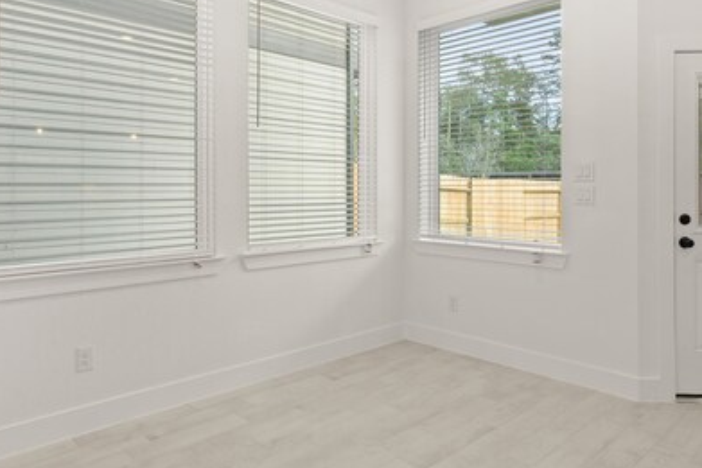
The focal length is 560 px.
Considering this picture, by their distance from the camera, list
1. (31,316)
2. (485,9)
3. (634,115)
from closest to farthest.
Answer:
1. (31,316)
2. (634,115)
3. (485,9)

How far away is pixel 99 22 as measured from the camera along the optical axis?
9.71 ft

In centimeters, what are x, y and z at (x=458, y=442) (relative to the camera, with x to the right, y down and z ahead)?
(54, 104, 296)

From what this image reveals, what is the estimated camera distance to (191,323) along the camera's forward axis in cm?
346

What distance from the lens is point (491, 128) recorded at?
13.8 feet

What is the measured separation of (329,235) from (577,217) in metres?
1.76

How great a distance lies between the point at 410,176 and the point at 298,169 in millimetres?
1119

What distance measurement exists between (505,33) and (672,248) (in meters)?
1.87

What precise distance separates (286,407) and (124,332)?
1.01m

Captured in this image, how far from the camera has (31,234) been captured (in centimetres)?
284

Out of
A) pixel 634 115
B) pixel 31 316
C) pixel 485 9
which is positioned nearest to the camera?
pixel 31 316

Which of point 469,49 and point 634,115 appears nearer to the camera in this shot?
point 634,115

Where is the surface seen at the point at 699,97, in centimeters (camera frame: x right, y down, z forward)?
(212, -84, 338)

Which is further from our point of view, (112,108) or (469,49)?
(469,49)

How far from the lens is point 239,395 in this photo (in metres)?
3.60

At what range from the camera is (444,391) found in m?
3.65

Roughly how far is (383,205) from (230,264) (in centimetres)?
150

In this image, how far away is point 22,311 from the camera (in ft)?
9.19

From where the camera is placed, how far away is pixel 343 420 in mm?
3228

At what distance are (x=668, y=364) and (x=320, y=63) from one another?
3045mm

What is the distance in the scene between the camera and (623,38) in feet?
11.1

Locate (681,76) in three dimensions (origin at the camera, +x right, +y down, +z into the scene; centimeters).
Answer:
(201, -97, 336)

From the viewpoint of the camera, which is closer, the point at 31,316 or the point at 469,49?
the point at 31,316
